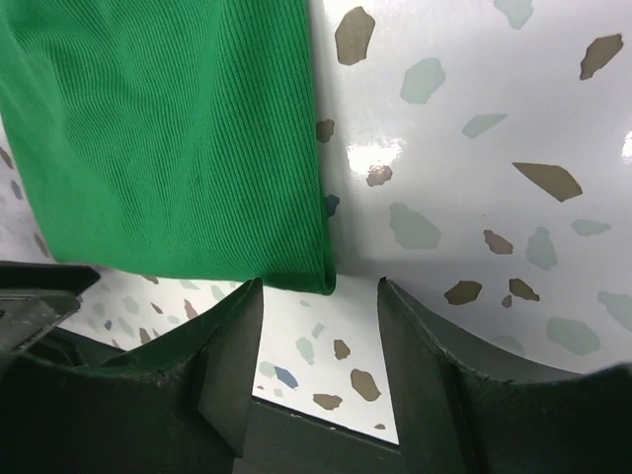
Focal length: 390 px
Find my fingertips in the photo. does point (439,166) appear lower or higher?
Higher.

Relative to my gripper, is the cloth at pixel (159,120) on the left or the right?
left

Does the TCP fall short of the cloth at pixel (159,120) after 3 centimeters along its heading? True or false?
True.

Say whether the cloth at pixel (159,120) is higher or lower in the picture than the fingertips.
Higher.

